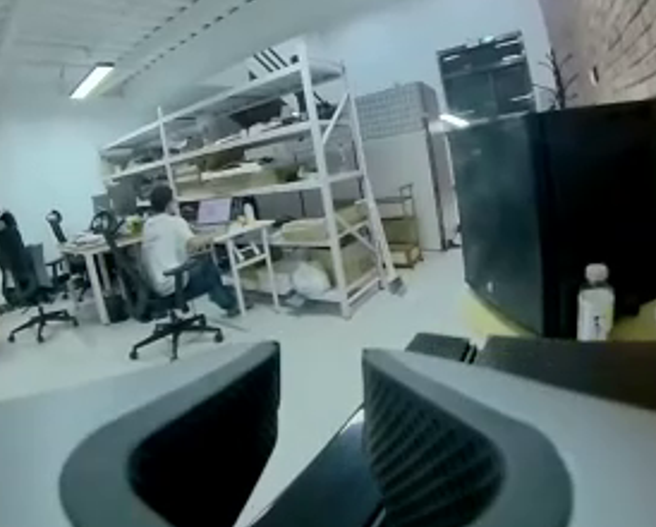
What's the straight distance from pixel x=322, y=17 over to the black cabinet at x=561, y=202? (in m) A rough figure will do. 2.95 m
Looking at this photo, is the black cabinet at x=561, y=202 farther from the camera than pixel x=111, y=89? Nope
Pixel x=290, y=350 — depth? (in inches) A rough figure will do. 96 in
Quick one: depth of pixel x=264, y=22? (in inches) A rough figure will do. 116 in
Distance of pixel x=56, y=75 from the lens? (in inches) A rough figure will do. 136 in
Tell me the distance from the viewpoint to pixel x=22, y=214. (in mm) 3514 mm
